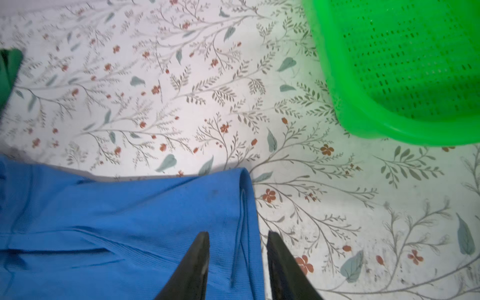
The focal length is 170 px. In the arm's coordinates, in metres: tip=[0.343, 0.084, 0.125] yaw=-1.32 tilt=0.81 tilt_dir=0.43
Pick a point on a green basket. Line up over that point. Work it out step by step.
Green basket: at (399, 50)
Going straight down, the gripper lands at: (254, 223)
Gap right in the picture ≈ 0.201 m
Gap up in the picture ≈ 0.200 m
Picture right, in the arm's axes = (cos(yaw), sin(yaw)) = (cos(-1.32), sin(-1.32)) = (0.248, -0.969)
Picture up, in the arm's axes = (-sin(yaw), cos(yaw)) = (0.969, 0.248)
Move = gap right × picture right + gap up × picture up = 0.201 × (0.248, -0.969) + 0.200 × (0.969, 0.248) = (0.244, -0.145) m
Goal = tip + move = (0.343, 0.084) + (0.244, -0.145) = (0.587, -0.061) m
Distance to move = √(0.244² + (-0.145)²) = 0.284 m
Lined up to begin with (within 0.02 m)? 0.284 ≥ 0.02, so no
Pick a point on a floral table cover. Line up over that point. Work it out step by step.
Floral table cover: at (174, 88)
Going straight down, the gripper lands at: (254, 223)
Gap right in the picture ≈ -0.125 m
Gap up in the picture ≈ 0.192 m
Picture right, in the arm's axes = (cos(yaw), sin(yaw)) = (cos(-1.32), sin(-1.32)) = (0.248, -0.969)
Picture up, in the arm's axes = (-sin(yaw), cos(yaw)) = (0.969, 0.248)
Move = gap right × picture right + gap up × picture up = -0.125 × (0.248, -0.969) + 0.192 × (0.969, 0.248) = (0.155, 0.169) m
Goal = tip + move = (0.343, 0.084) + (0.155, 0.169) = (0.498, 0.253) m
Distance to move = √(0.155² + 0.169²) = 0.229 m
Lined up to begin with (within 0.02 m)? 0.229 ≥ 0.02, so no
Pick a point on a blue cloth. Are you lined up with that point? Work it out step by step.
Blue cloth: at (94, 240)
Going straight down, the gripper lands at: (254, 223)
Gap right in the picture ≈ -0.203 m
Gap up in the picture ≈ -0.018 m
Picture right, in the arm's axes = (cos(yaw), sin(yaw)) = (cos(-1.32), sin(-1.32)) = (0.248, -0.969)
Picture up, in the arm's axes = (-sin(yaw), cos(yaw)) = (0.969, 0.248)
Move = gap right × picture right + gap up × picture up = -0.203 × (0.248, -0.969) + (-0.018) × (0.969, 0.248) = (-0.068, 0.192) m
Goal = tip + move = (0.343, 0.084) + (-0.068, 0.192) = (0.275, 0.276) m
Distance to move = √((-0.068)² + 0.192²) = 0.204 m
Lined up (within 0.02 m)? 0.204 ≥ 0.02, so no
